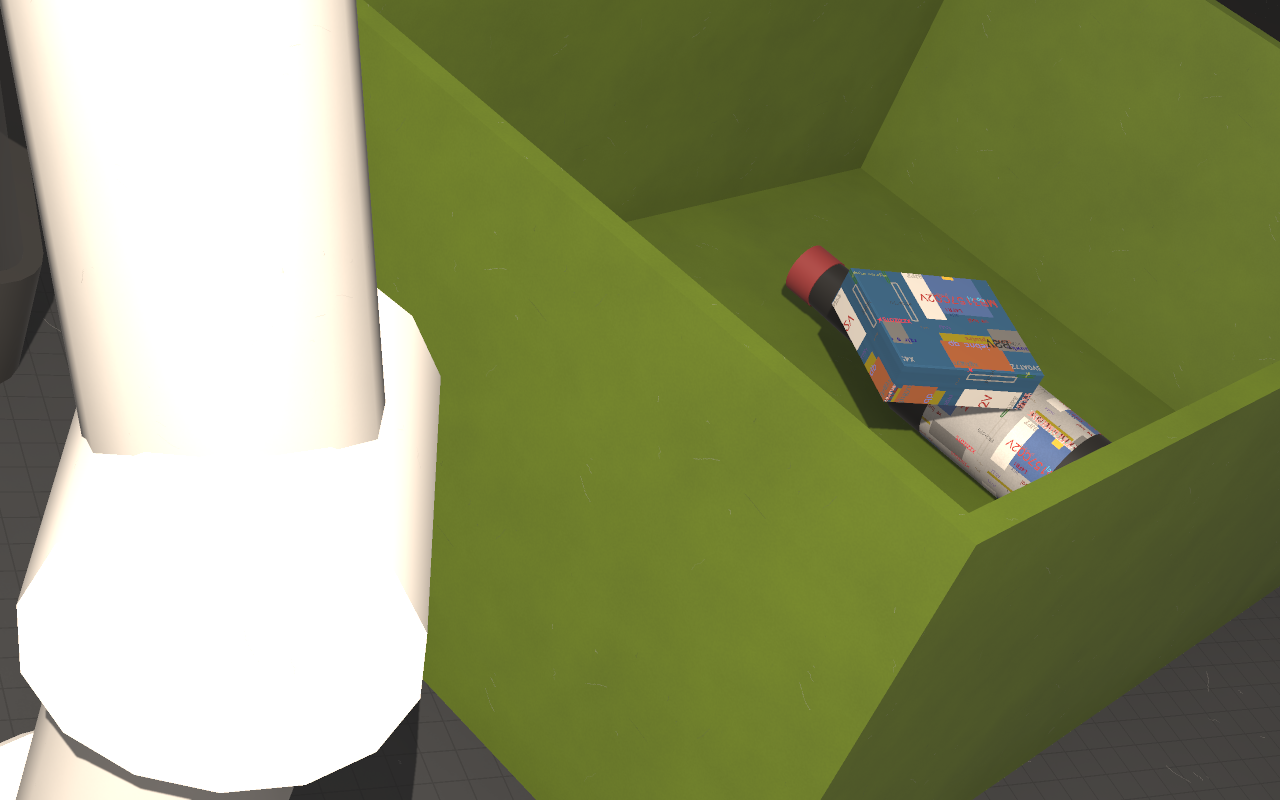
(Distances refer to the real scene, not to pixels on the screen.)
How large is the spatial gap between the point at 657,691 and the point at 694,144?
0.500 meters

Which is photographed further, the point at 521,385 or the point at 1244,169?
the point at 1244,169

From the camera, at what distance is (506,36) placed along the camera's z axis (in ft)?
3.075

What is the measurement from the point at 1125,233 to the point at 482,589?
592 millimetres

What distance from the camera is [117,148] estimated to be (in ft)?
1.390

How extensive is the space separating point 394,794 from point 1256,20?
433.8cm

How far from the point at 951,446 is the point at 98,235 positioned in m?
0.657

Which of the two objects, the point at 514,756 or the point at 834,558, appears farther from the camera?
the point at 514,756

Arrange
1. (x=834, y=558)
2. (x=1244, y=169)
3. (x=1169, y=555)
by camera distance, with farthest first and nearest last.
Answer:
(x=1244, y=169), (x=1169, y=555), (x=834, y=558)

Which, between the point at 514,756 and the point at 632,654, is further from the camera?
the point at 514,756

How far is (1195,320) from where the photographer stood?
1.169 m

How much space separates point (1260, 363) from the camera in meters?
1.148

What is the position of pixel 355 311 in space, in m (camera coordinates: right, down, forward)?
(-0.069, -0.022, 0.477)

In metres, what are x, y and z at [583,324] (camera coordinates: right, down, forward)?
(-0.020, -0.026, 0.680)

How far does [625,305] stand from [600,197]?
0.435m

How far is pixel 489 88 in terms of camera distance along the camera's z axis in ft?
3.130

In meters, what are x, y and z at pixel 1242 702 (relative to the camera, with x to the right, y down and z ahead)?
(0.301, 0.151, 0.977)

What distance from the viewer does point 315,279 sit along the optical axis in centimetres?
45.7

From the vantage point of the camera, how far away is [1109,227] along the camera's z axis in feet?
3.914

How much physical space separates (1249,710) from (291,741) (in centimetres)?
61.3

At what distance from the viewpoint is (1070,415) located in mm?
1011

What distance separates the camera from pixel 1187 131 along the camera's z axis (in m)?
1.147

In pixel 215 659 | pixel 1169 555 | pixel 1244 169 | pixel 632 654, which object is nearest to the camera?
pixel 215 659
